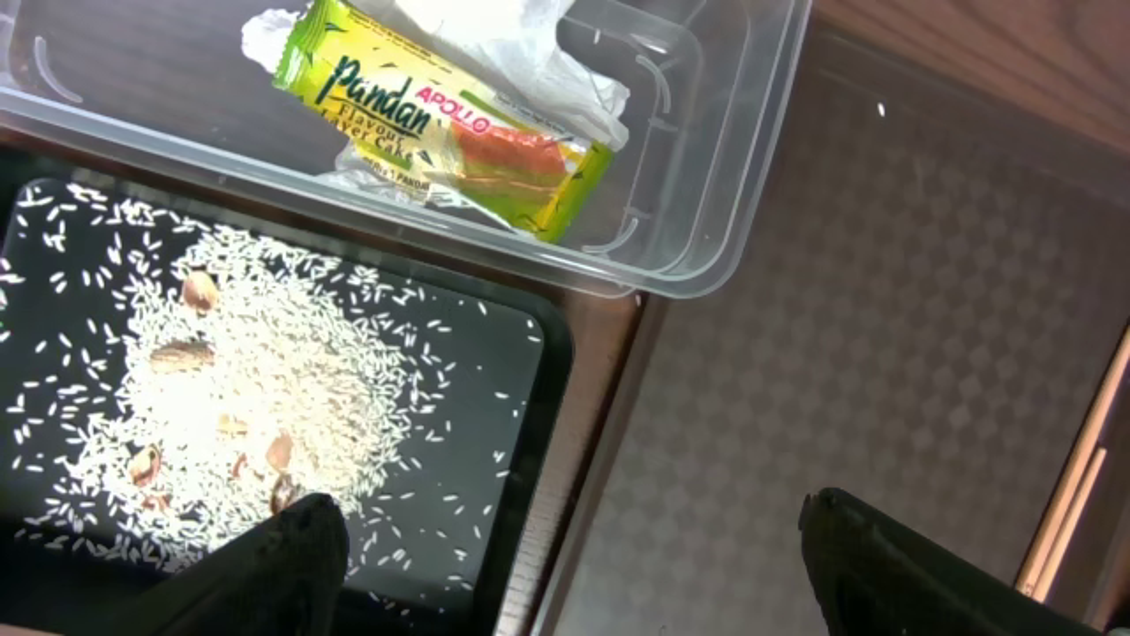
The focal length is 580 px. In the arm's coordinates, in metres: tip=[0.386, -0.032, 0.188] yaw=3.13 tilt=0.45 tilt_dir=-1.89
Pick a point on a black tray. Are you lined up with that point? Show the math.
Black tray: at (512, 363)
Where the gripper would land: (512, 376)
Error right in the picture: about 0.001 m
Error up in the picture: about 0.007 m
Picture right, in the arm's axes = (cos(yaw), sin(yaw)) = (cos(3.13), sin(3.13)) = (-1.000, 0.012)
Picture up, in the arm's axes = (-sin(yaw), cos(yaw)) = (-0.012, -1.000)
Move = error right * picture right + error up * picture up = 0.001 * (-1.000, 0.012) + 0.007 * (-0.012, -1.000) = (-0.001, -0.007) m
Target = tip + move = (0.386, -0.032) + (-0.001, -0.007) = (0.385, -0.039) m
Length of the move = sqrt((-0.001)^2 + (-0.007)^2) = 0.007 m
Lined up (within 0.02 m)? 0.007 < 0.02, so yes
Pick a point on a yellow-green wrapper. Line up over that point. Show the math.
Yellow-green wrapper: at (436, 129)
Where the gripper would land: (512, 376)
Error right in the picture: about -0.033 m
Error up in the picture: about 0.111 m
Picture right, in the arm's axes = (cos(yaw), sin(yaw)) = (cos(3.13), sin(3.13)) = (-1.000, 0.012)
Picture up, in the arm's axes = (-sin(yaw), cos(yaw)) = (-0.012, -1.000)
Move = error right * picture right + error up * picture up = -0.033 * (-1.000, 0.012) + 0.111 * (-0.012, -1.000) = (0.032, -0.111) m
Target = tip + move = (0.386, -0.032) + (0.032, -0.111) = (0.418, -0.143) m
Length of the move = sqrt(0.032^2 + (-0.111)^2) = 0.116 m
Lined up before the move (within 0.02 m)? 0.116 >= 0.02, so no
